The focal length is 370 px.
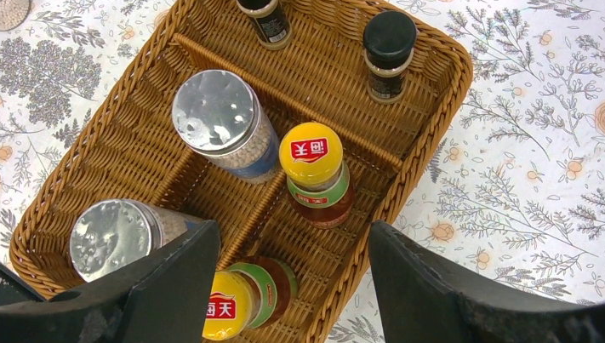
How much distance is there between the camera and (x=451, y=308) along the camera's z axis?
2.73 inches

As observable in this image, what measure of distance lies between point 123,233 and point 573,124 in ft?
1.401

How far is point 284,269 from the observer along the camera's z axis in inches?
11.85

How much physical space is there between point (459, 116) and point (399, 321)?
13.11 inches

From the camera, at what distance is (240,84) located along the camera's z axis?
0.245 meters

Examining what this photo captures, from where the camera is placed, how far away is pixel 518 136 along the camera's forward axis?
381 mm

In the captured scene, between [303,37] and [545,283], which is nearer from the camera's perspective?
[545,283]

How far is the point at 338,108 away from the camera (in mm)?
397

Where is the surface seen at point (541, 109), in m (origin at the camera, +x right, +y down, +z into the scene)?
(0.247, -0.064, 0.385)

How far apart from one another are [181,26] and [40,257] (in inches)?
10.61

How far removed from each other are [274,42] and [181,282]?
33.9 cm

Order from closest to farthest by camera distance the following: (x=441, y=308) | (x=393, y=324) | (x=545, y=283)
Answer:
(x=441, y=308)
(x=393, y=324)
(x=545, y=283)

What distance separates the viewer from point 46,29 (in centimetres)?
45.4

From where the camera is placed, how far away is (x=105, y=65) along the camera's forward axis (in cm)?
43.7

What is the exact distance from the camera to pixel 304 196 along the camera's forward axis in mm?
228

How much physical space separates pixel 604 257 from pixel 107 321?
43.6 centimetres

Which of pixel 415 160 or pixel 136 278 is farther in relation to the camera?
pixel 415 160

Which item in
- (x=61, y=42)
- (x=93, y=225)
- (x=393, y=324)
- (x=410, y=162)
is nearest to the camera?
(x=393, y=324)

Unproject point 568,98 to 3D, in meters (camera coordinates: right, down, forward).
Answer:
(0.275, -0.076, 0.386)

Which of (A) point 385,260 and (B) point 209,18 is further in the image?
(B) point 209,18

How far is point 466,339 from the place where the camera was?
0.063 metres

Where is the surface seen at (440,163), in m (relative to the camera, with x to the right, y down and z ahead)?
(0.142, -0.008, 0.382)

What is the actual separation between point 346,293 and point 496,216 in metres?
0.178
